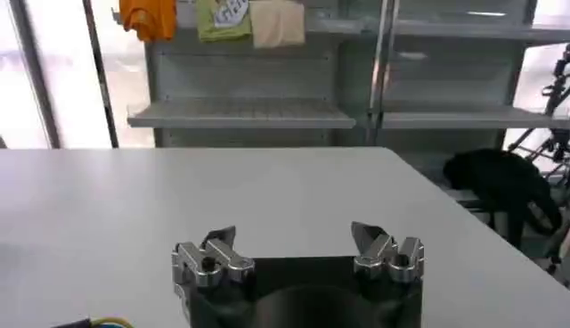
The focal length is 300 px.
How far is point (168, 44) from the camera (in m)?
1.388
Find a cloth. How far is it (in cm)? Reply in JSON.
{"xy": [278, 15], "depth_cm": 105.0}
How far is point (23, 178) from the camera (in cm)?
48.9
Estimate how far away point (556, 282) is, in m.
0.301
